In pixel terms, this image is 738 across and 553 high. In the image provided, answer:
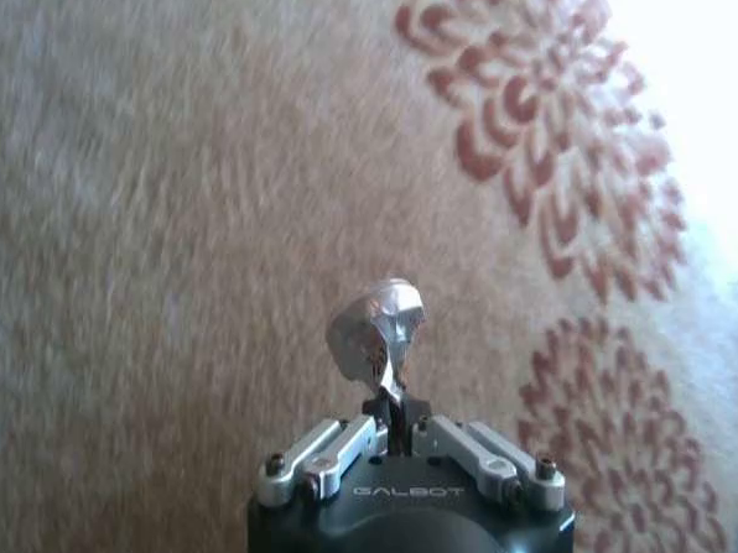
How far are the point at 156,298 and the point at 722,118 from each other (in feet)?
3.674

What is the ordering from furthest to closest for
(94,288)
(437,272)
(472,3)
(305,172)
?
(472,3) > (437,272) > (305,172) > (94,288)

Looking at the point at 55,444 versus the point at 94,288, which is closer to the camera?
the point at 55,444

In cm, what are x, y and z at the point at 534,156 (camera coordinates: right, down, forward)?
(18.9, -10.3, 45.7)

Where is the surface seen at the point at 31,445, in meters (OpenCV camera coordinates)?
(-0.155, 0.058, 0.185)

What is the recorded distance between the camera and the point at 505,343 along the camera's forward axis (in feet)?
1.135

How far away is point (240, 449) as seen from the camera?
22.5 cm

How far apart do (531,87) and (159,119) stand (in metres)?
0.430

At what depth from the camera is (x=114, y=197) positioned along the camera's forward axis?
0.235 metres

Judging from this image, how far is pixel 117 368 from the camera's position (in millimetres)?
210

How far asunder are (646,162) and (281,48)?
0.562 metres

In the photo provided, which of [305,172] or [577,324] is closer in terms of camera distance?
[305,172]

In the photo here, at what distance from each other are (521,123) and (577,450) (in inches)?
10.85

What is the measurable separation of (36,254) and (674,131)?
87.8 cm

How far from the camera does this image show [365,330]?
215 mm

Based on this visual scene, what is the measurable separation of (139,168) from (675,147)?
2.615 feet

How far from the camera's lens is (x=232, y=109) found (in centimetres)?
29.0

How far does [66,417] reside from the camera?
0.637 feet

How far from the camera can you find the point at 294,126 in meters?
0.311

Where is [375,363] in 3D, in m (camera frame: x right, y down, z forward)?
(0.004, 0.034, 0.213)

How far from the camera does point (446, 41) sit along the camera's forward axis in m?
0.444

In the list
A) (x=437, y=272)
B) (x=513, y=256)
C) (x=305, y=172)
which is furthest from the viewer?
(x=513, y=256)

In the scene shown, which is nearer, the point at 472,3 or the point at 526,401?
the point at 526,401
